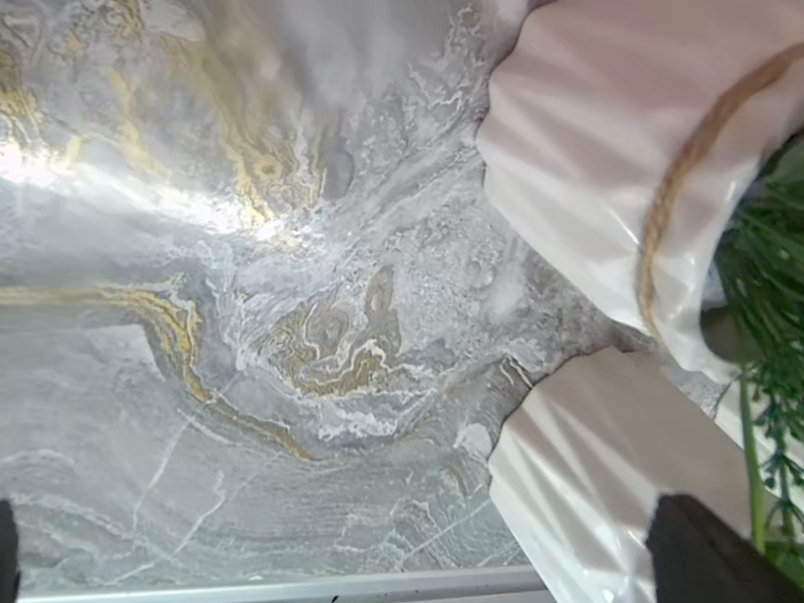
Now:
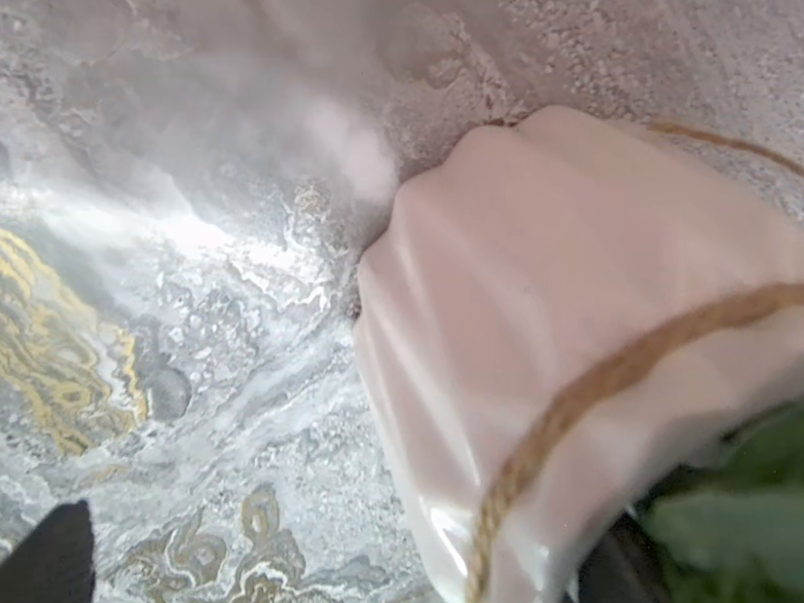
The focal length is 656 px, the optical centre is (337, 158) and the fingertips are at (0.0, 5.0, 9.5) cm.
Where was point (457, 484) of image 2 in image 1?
[639, 171]
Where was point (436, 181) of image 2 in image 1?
[563, 6]
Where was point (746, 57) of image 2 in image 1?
out of view
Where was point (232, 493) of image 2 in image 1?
[363, 272]
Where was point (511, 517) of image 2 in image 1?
[692, 174]
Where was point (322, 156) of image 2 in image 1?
out of view
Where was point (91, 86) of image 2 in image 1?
out of view
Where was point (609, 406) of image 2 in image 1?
[764, 94]
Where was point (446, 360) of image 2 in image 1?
[621, 101]
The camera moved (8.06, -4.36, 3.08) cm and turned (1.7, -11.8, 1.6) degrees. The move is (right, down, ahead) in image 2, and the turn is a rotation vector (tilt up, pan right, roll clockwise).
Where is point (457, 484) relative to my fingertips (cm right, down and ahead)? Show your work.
Same point in image 1: (639, 171)
Lens distortion: small
Without the rotation = (639, 171) rotated by (-1.7, 11.8, -1.6) degrees = (824, 182)
Parallax in x = 824 - 457 = 367 px
Pixels from centre = 824 - 337 = 487 px
Depth = (focal length × move right - pixels from centre × move ahead) / parallax = (656 × 8.06 - 487 × 3.08) / 367 = (5287.36 - 1499.96) / 367 = 3787.4 / 367 = 10.3 cm
Right of the camera ≈ 1.9 cm
Down from the camera ≈ 4.8 cm
Offset = (right, down, depth) - fingertips = (1.9, 4.8, 10.3) - (0.0, 5.0, 9.5) = (1.9, -0.2, 0.8) cm
If I closed now, would that point be between the fingertips? maybe
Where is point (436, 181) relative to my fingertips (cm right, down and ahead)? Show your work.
Same point in image 1: (563, 6)
Lens distortion: small
Without the rotation = (563, 6) rotated by (-1.7, 11.8, -1.6) degrees = (721, 4)
Parallax in x = 721 - 436 = 285 px
Pixels from centre = 721 - 337 = 384 px
Depth = (focal length × move right - pixels from centre × move ahead) / parallax = (656 × 8.06 - 384 × 3.08) / 285 = (5287.36 - 1182.72) / 285 = 4104.64 / 285 = 14.4 cm
Right of the camera = (x - centre x) × depth / focal length = (436 - 337) × 14.4 / 656 = 2.2 cm
Down from the camera = (y - centre y) × depth / focal length = (181 - 158) × 14.4 / 656 = 0.5 cm
Offset = (right, down, depth) - fingertips = (2.2, 0.5, 14.4) - (0.0, 5.0, 9.5) = (2.2, -4.5, 4.9) cm
If I closed now, would that point be between the fingertips? no
